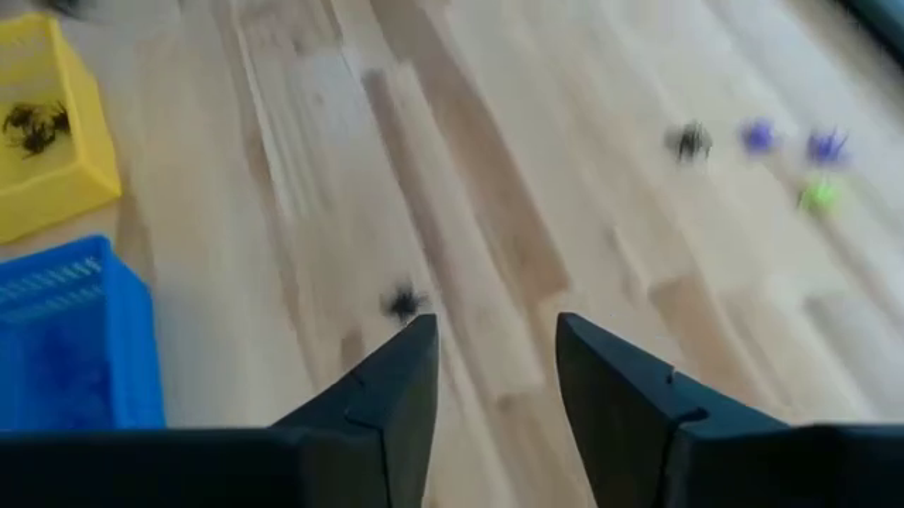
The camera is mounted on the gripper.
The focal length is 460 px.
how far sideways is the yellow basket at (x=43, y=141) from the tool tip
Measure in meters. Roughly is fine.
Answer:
Best guess: 0.34 meters to the left.
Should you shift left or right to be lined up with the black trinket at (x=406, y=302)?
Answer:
Left for the black trinket at (x=406, y=302).
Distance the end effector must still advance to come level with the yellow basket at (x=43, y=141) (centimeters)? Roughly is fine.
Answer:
Estimated 27 centimeters.
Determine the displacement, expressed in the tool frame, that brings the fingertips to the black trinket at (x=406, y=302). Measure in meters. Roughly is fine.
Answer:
Move the gripper 0.05 meters to the left, 0.08 meters down and 0.18 meters forward.
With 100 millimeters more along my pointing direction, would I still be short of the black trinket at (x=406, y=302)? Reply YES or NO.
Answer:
YES.
